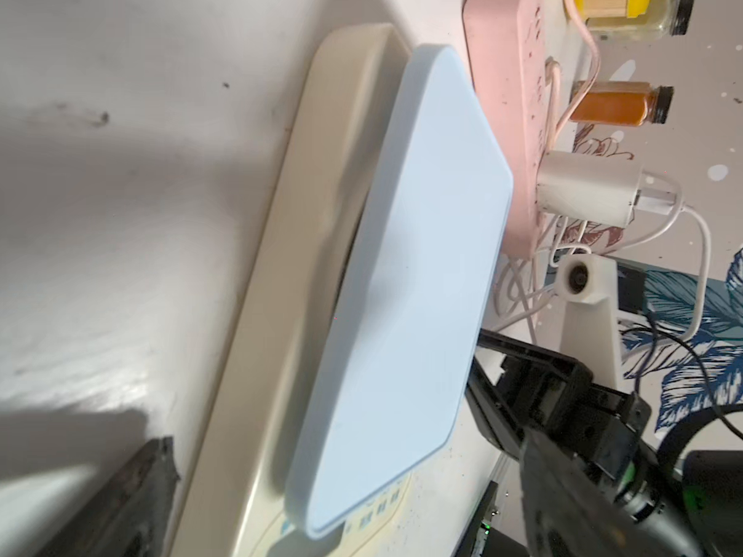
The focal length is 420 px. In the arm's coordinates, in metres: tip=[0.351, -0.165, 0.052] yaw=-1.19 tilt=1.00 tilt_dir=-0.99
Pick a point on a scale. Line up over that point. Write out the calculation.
Scale: pixel (336, 407)
Going straight down, the gripper lands at: (326, 448)
Offset right in the image: about 0.003 m
Offset up in the image: about 0.010 m
Image right, in the arm's axes = (cos(yaw), sin(yaw)) = (cos(-1.19), sin(-1.19)) = (0.372, -0.928)
Image up, in the arm's axes = (-sin(yaw), cos(yaw)) = (0.928, 0.372)
Move = offset right * image right + offset up * image up = 0.003 * (0.372, -0.928) + 0.010 * (0.928, 0.372) = (0.010, 0.001) m
New position = tip + move = (0.351, -0.165) + (0.010, 0.001) = (0.361, -0.164) m
Length of the move = sqrt(0.010^2 + 0.001^2) = 0.010 m
Already lined up (within 0.02 m)? 0.010 < 0.02, so yes
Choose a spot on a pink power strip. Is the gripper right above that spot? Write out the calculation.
Pink power strip: pixel (504, 5)
Going straight down, the gripper lands at: (326, 448)
Offset right in the image: about 0.142 m
Offset up in the image: about 0.107 m
Image right, in the arm's axes = (cos(yaw), sin(yaw)) = (cos(-1.19), sin(-1.19)) = (0.372, -0.928)
Image up, in the arm's axes = (-sin(yaw), cos(yaw)) = (0.928, 0.372)
Move = offset right * image right + offset up * image up = 0.142 * (0.372, -0.928) + 0.107 * (0.928, 0.372) = (0.152, -0.092) m
New position = tip + move = (0.351, -0.165) + (0.152, -0.092) = (0.503, -0.257) m
Length of the move = sqrt(0.152^2 + (-0.092)^2) = 0.178 m
Lined up (within 0.02 m)? 0.178 >= 0.02, so no
